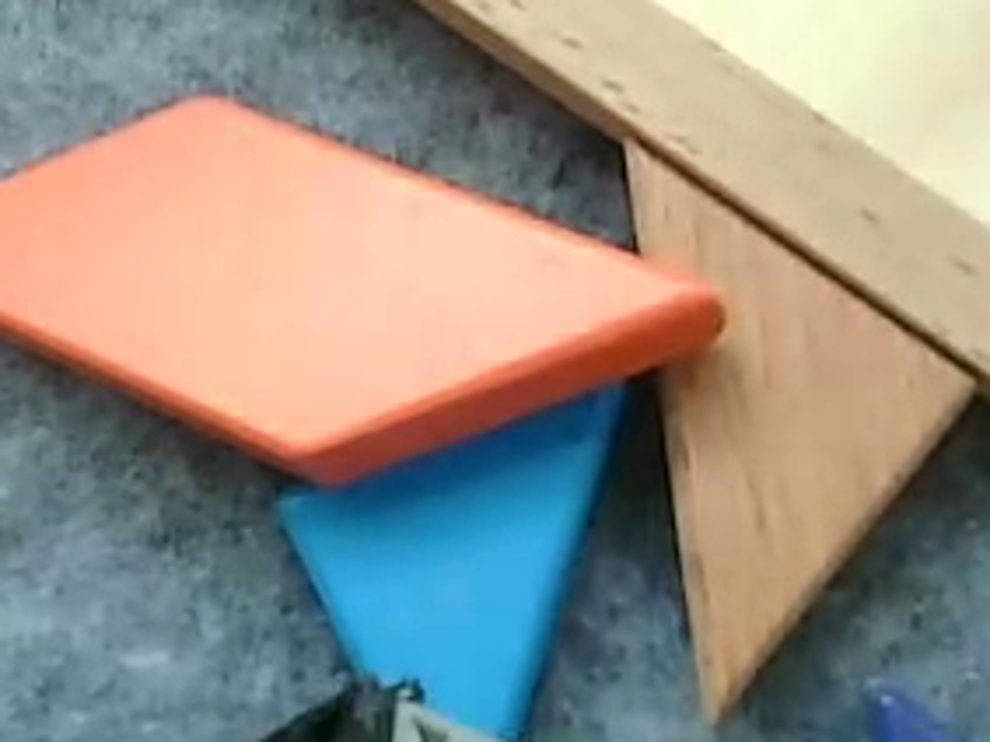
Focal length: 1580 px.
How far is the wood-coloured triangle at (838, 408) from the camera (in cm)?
11.7
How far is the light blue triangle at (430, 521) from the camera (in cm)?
12.9
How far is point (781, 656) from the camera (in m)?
0.129
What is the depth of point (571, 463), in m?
0.124
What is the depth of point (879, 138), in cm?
12.6
